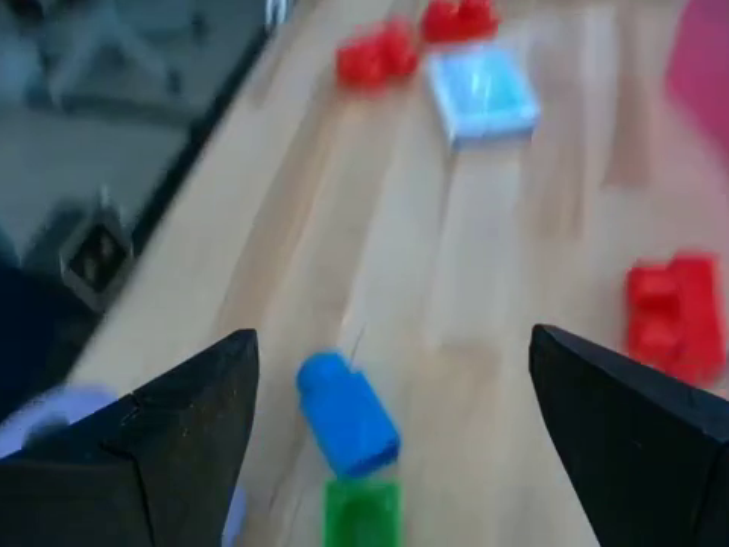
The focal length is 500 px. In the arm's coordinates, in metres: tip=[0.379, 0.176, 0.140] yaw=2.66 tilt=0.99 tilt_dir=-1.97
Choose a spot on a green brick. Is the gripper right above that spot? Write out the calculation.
Green brick: pixel (362, 509)
Going straight down, the gripper lands at: (419, 500)
Offset right in the picture ≈ -0.024 m
Offset up in the picture ≈ -0.009 m
Picture right, in the arm's axes = (cos(yaw), sin(yaw)) = (cos(2.66), sin(2.66)) = (-0.886, 0.463)
Picture up, in the arm's axes = (-sin(yaw), cos(yaw)) = (-0.463, -0.886)
Move = offset right × picture right + offset up × picture up = -0.024 × (-0.886, 0.463) + (-0.009) × (-0.463, -0.886) = (0.025, -0.003) m
Goal = tip + move = (0.379, 0.176) + (0.025, -0.003) = (0.404, 0.173) m
Length of the move = √(0.025² + (-0.003)²) = 0.025 m
Lined up (within 0.02 m)? 0.025 ≥ 0.02, so no
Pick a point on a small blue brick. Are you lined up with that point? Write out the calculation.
Small blue brick: pixel (348, 414)
Going straight down, the gripper lands at: (419, 500)
Offset right in the picture ≈ -0.030 m
Offset up in the picture ≈ 0.031 m
Picture right, in the arm's axes = (cos(yaw), sin(yaw)) = (cos(2.66), sin(2.66)) = (-0.886, 0.463)
Picture up, in the arm's axes = (-sin(yaw), cos(yaw)) = (-0.463, -0.886)
Move = offset right × picture right + offset up × picture up = -0.030 × (-0.886, 0.463) + 0.031 × (-0.463, -0.886) = (0.012, -0.041) m
Goal = tip + move = (0.379, 0.176) + (0.012, -0.041) = (0.391, 0.135) m
Length of the move = √(0.012² + (-0.041)²) = 0.043 m
Lined up (within 0.02 m)? 0.043 ≥ 0.02, so no
